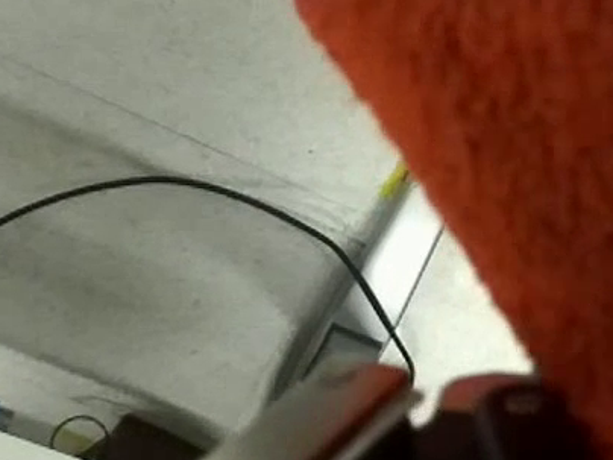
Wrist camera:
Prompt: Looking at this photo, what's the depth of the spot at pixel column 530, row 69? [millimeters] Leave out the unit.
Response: 131

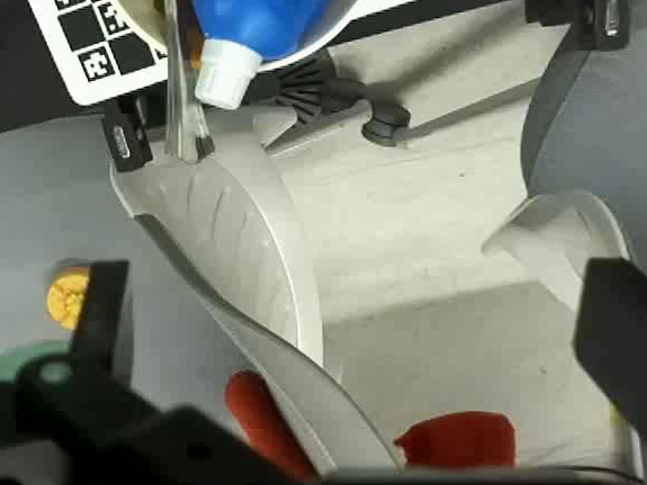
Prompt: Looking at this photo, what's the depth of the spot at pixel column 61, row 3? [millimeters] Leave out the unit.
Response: 455

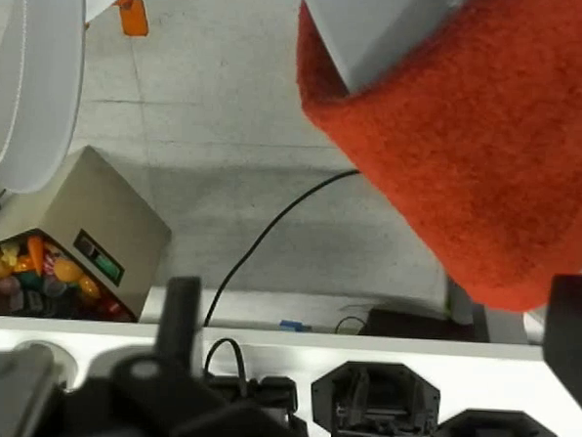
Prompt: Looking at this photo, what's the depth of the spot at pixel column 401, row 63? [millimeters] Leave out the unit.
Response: 251

